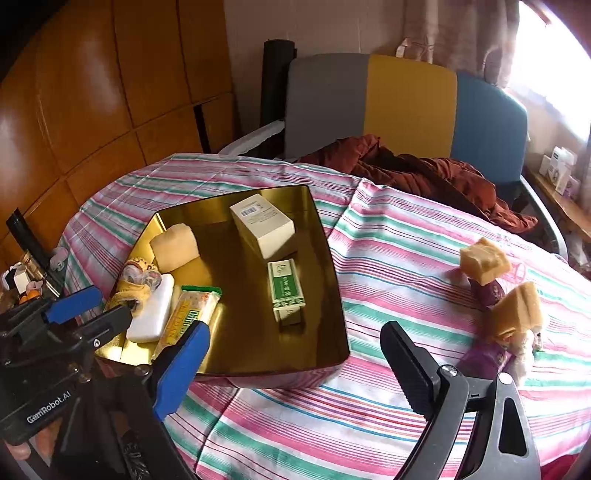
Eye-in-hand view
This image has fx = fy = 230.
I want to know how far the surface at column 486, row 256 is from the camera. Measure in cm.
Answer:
22.5
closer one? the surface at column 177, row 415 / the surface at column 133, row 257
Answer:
surface at column 177, row 415
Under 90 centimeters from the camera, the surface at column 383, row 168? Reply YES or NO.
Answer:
YES
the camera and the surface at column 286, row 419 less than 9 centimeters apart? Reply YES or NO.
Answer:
NO
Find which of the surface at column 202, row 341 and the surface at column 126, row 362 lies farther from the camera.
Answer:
surface at column 126, row 362
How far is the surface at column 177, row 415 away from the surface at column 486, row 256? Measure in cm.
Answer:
41.8
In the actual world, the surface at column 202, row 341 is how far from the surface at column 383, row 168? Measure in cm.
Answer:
60.0
